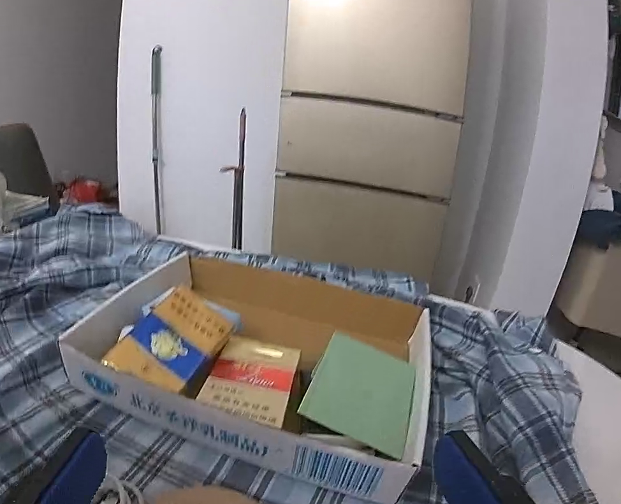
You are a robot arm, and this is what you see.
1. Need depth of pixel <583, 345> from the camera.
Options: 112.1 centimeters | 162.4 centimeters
162.4 centimeters
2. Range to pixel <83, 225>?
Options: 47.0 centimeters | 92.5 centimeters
47.0 centimeters
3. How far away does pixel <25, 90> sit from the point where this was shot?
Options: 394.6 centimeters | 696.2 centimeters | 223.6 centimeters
223.6 centimeters
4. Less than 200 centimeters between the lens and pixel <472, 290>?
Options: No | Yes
Yes
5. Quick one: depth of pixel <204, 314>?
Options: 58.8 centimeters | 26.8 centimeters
26.8 centimeters
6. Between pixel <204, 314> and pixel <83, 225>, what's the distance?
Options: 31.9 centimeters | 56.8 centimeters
31.9 centimeters
